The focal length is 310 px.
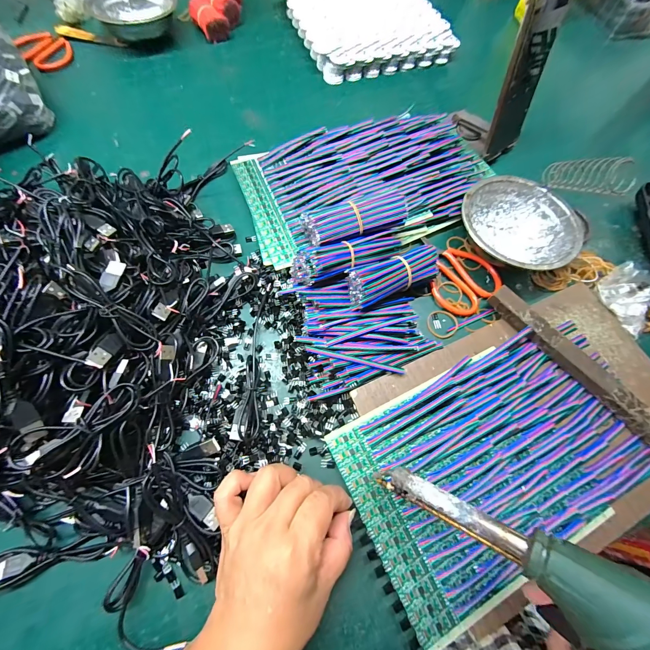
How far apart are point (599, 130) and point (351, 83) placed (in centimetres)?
60.7

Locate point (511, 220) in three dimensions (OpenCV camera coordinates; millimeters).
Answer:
(232, -130, 385)

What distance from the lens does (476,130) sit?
0.445 metres

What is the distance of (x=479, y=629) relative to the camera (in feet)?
0.740

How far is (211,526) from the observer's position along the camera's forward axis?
0.231 meters

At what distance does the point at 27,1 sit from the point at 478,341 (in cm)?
89.1

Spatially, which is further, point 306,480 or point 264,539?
point 306,480

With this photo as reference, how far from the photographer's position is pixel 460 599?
0.757ft

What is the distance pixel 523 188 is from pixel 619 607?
0.386 metres

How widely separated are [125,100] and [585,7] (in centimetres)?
88.7

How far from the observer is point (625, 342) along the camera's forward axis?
1.064 ft

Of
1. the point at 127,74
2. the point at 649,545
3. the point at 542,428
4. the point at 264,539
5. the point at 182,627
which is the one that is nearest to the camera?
the point at 264,539

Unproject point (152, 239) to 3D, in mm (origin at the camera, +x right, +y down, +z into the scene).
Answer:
(-175, -87, 313)

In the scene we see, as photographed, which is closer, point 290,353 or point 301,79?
point 290,353

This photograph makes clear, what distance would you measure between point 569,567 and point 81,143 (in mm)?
627

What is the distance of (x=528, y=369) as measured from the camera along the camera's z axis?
304mm

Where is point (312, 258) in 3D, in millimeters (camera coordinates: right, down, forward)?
(-12, -65, 301)

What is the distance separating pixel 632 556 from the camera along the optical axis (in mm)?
674

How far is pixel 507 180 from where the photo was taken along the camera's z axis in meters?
0.368

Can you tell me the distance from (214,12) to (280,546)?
2.333 feet

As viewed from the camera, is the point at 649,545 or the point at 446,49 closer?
the point at 446,49

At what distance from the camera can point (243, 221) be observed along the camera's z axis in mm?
371

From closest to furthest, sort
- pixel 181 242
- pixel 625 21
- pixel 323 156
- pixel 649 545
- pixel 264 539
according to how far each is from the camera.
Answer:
pixel 264 539 < pixel 181 242 < pixel 323 156 < pixel 625 21 < pixel 649 545
